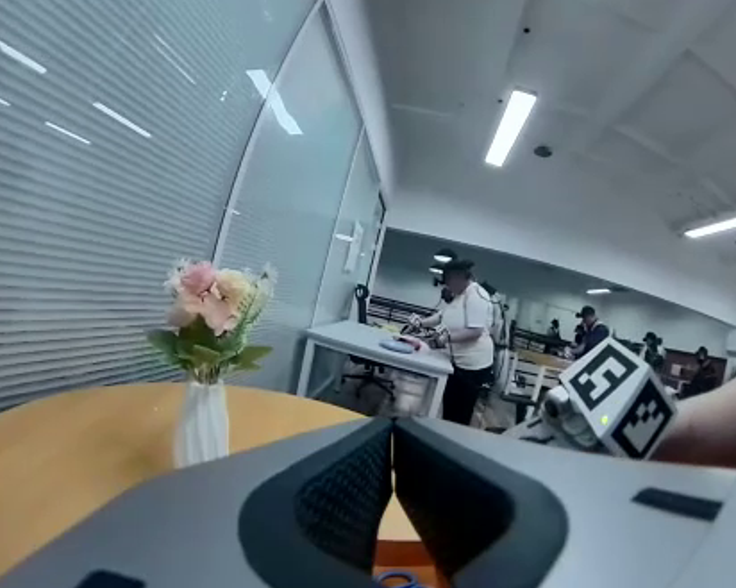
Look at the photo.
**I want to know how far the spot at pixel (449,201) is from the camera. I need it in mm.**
approx. 3853 mm

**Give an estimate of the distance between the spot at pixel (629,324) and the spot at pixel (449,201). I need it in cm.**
approx. 504 cm

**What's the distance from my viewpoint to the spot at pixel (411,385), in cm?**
approx. 341 cm

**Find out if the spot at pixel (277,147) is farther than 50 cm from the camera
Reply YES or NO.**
YES

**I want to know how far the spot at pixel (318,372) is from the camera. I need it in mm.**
approx. 2433 mm

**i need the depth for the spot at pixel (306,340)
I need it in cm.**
approx. 194 cm

